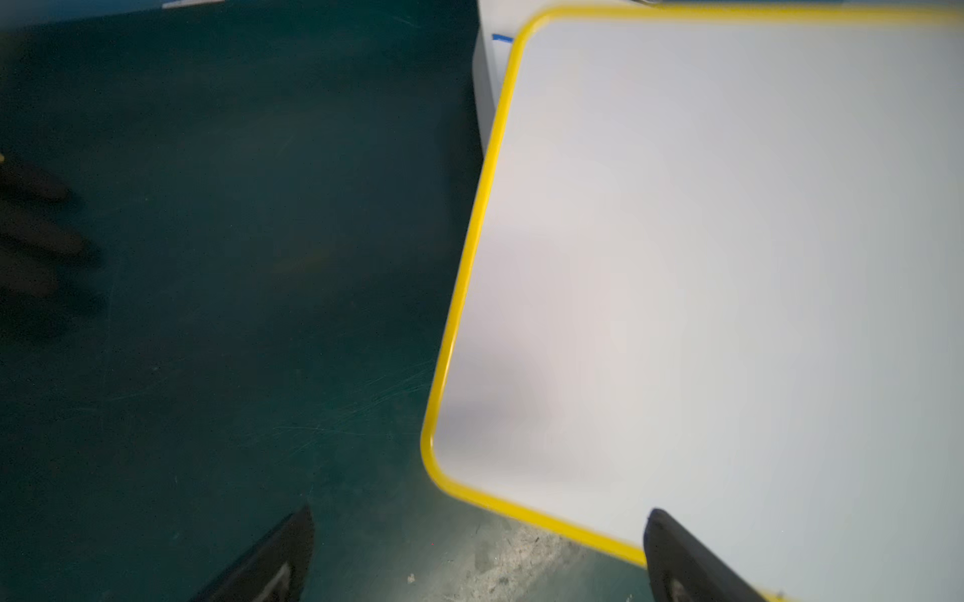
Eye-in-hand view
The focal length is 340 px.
### What three-part shift, in the hand's frame, reaches the yellow-rimmed whiteboard near column 701, row 354 (inches)? Roughly is fine.
4 right, 0 up, 3 forward

